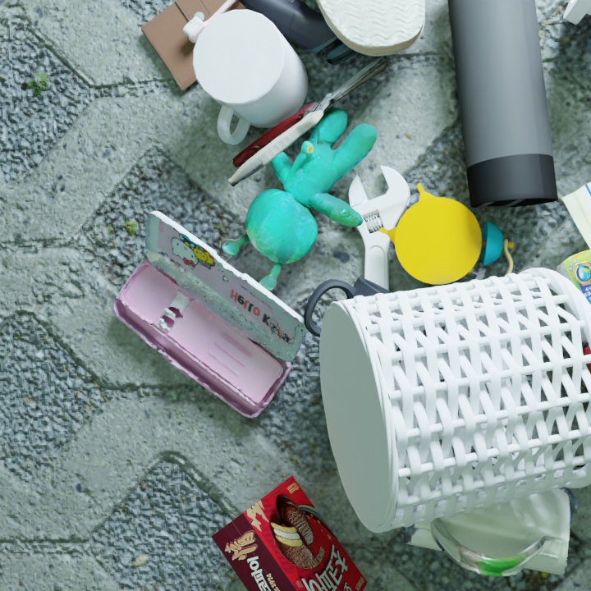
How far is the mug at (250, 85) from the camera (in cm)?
75.6
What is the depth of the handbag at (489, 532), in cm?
66.6
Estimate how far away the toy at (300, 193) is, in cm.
75.3
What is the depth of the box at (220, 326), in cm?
77.4
